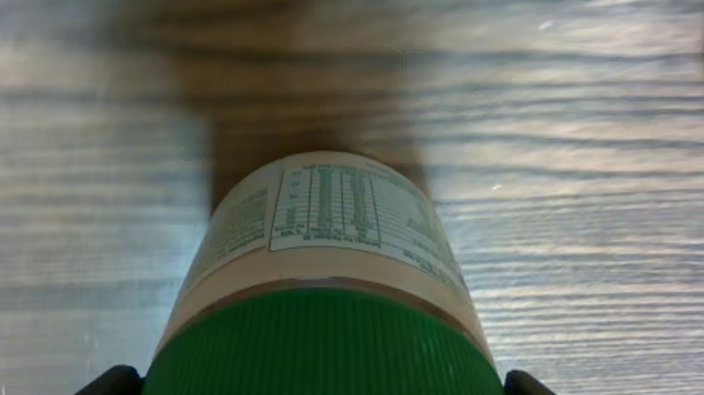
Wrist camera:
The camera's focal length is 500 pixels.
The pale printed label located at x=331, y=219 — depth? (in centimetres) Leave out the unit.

9.5

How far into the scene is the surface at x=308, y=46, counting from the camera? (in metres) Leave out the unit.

0.120

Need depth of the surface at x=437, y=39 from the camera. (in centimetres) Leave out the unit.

12.3

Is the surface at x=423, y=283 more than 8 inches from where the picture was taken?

no

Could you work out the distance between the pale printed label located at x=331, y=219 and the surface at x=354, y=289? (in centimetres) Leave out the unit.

2.0

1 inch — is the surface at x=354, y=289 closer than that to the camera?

no

